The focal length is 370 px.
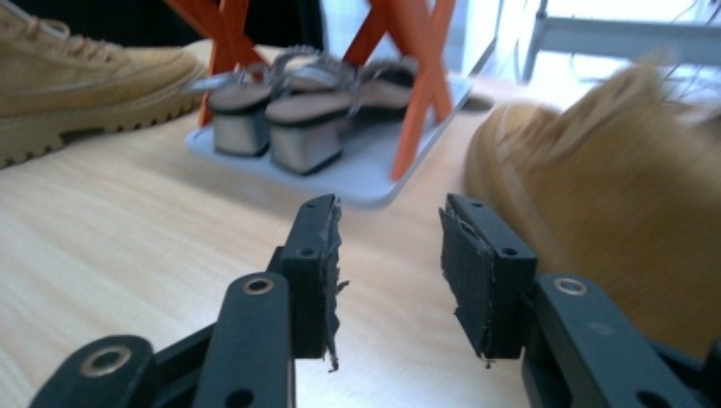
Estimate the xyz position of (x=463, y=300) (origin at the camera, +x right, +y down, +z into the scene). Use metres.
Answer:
(0.026, 0.024, 0.092)

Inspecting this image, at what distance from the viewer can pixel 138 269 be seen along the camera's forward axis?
0.268 metres

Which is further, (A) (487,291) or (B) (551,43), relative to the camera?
(B) (551,43)

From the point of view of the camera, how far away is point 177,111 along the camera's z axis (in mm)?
448

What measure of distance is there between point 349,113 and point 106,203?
0.233 metres

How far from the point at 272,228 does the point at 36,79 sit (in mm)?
318

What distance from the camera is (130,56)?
16.37 inches

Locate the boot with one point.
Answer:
[613,196]

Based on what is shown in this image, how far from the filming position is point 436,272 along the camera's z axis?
0.816 feet

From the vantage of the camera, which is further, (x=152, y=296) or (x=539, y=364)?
(x=152, y=296)

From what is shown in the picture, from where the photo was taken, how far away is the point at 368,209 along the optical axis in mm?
300

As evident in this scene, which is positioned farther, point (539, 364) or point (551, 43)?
point (551, 43)

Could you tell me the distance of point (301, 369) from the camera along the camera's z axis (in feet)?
0.668

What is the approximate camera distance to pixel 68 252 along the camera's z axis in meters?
0.286

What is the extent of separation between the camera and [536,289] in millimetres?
71

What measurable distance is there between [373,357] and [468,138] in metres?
0.246

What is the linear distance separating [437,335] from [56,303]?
0.253m

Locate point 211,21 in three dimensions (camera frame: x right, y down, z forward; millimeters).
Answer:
(-152, -187, 377)
